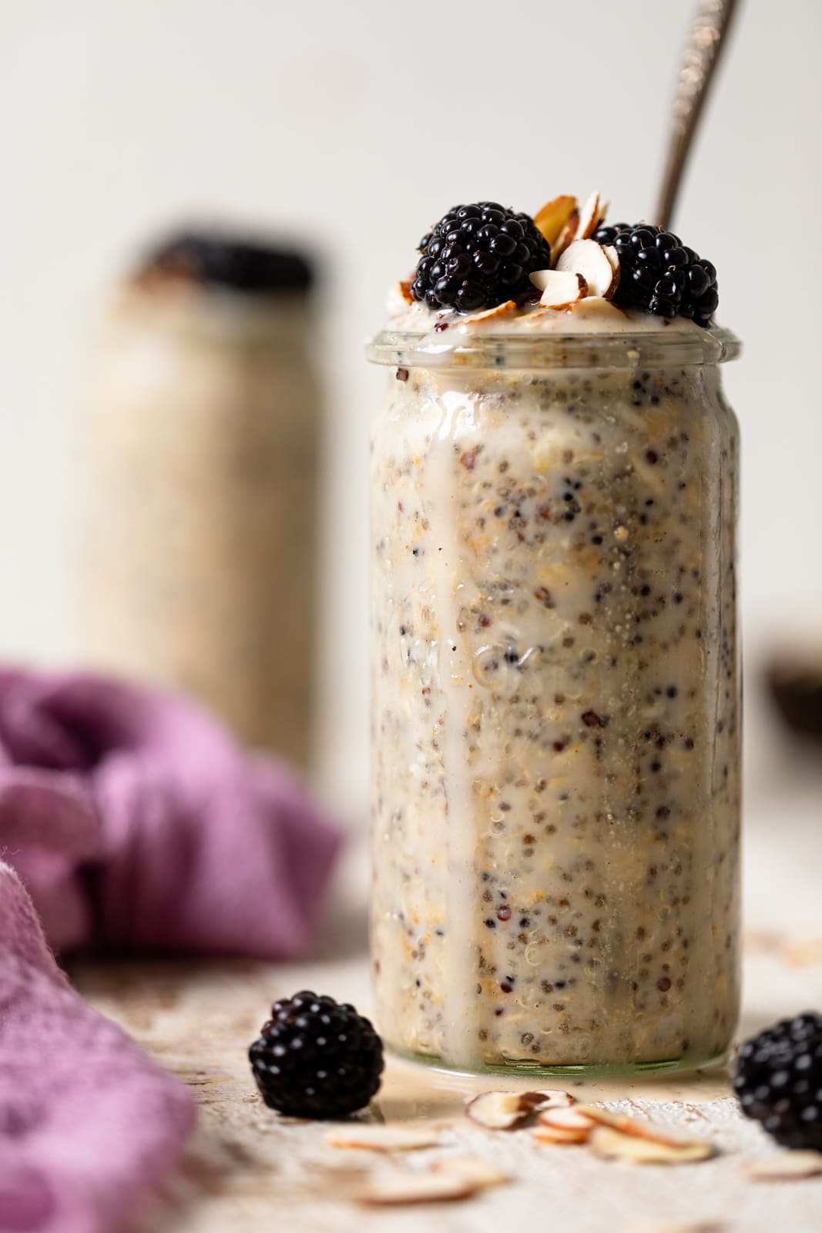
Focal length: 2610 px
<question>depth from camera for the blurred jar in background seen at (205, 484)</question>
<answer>73.5 centimeters</answer>
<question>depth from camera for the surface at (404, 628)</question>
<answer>46.4 centimeters</answer>
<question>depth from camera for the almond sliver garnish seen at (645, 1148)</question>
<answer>42.7 centimeters</answer>
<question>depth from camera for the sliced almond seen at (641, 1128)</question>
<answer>43.4 centimeters</answer>
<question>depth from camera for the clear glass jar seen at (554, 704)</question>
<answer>45.0 centimeters</answer>
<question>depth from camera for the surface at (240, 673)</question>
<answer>74.2 centimeters</answer>
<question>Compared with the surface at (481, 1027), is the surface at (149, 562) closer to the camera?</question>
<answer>no</answer>
